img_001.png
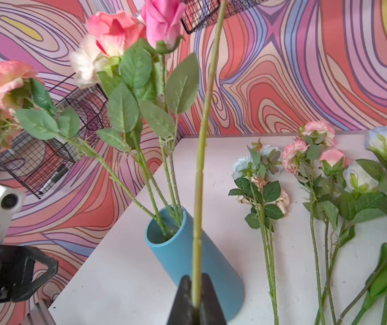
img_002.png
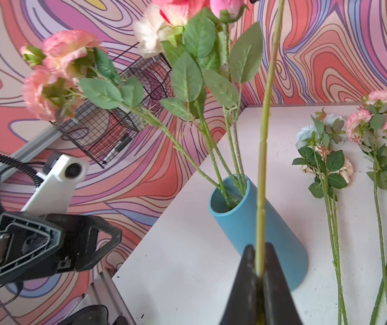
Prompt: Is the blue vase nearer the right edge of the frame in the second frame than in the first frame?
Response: Yes.

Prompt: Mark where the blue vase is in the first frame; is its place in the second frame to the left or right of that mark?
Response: Right.

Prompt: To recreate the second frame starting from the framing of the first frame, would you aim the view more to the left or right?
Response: Left.

